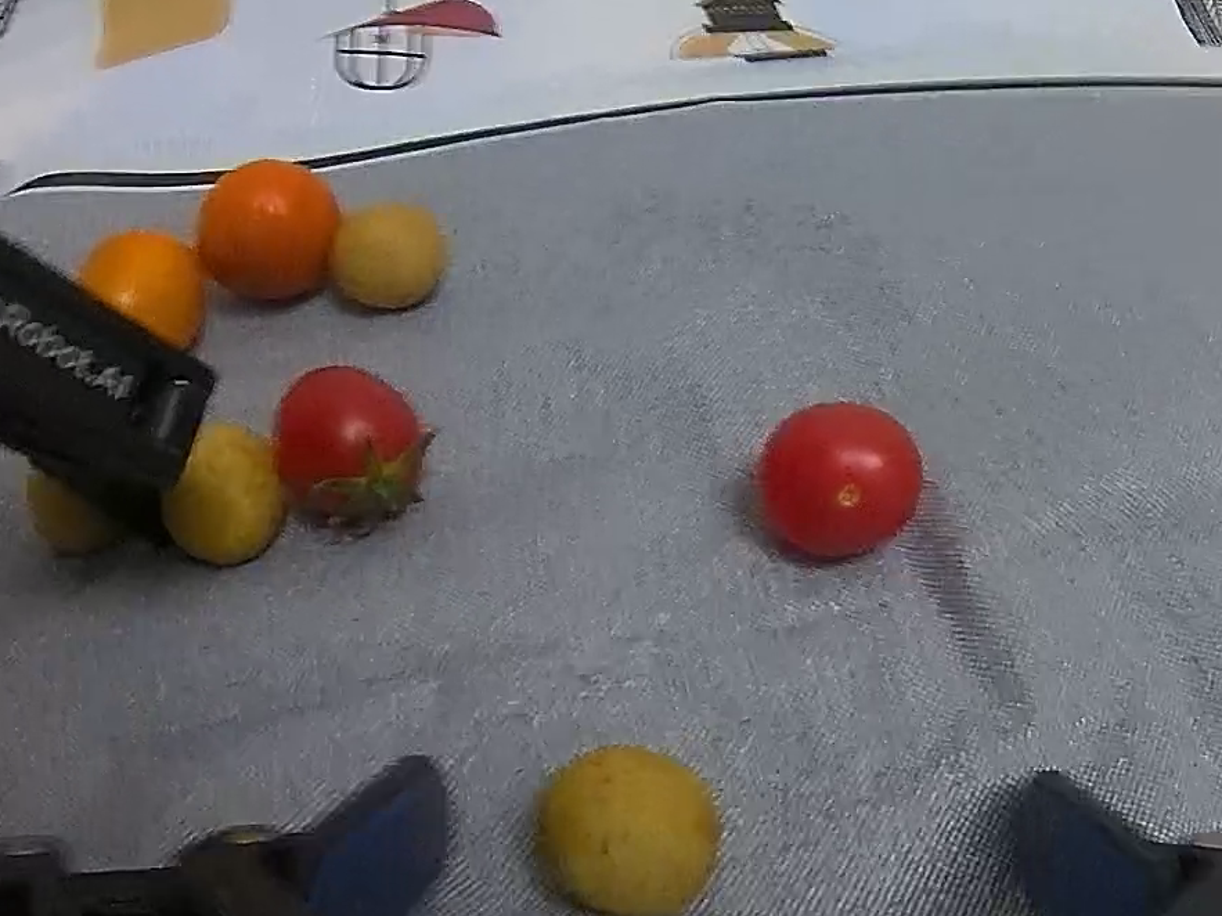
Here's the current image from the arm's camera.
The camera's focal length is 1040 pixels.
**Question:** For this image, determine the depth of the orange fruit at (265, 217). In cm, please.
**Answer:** It's roughly 22.5 cm from the lens.

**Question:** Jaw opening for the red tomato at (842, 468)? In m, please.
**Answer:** Somewhere near 0.030 m.

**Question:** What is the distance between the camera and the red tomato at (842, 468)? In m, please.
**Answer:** Its depth is about 0.184 m.

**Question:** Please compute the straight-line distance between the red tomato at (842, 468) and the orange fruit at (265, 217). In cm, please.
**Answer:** It's about 15.4 cm.

